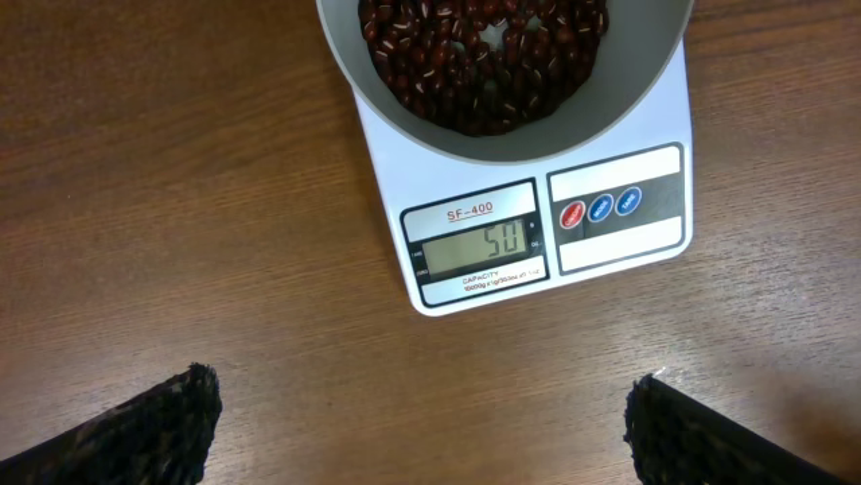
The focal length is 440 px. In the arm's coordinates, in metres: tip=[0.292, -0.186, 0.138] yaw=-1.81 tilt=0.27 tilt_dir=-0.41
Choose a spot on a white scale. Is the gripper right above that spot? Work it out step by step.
White scale: at (515, 229)
Spot straight below the gripper: (418, 261)
Gap right in the picture ≈ 0.049 m
Gap up in the picture ≈ 0.016 m
Picture right, in the arm's axes = (cos(yaw), sin(yaw)) = (cos(-1.81), sin(-1.81)) = (-0.237, -0.972)
Picture up, in the arm's axes = (-sin(yaw), cos(yaw)) = (0.972, -0.237)
Move = gap right × picture right + gap up × picture up = 0.049 × (-0.237, -0.972) + 0.016 × (0.972, -0.237) = (0.004, -0.051) m
New position = tip + move = (0.292, -0.186) + (0.004, -0.051) = (0.296, -0.237) m
Distance to move = √(0.004² + (-0.051)²) = 0.051 m
Lined up (within 0.02 m)? 0.051 ≥ 0.02, so no
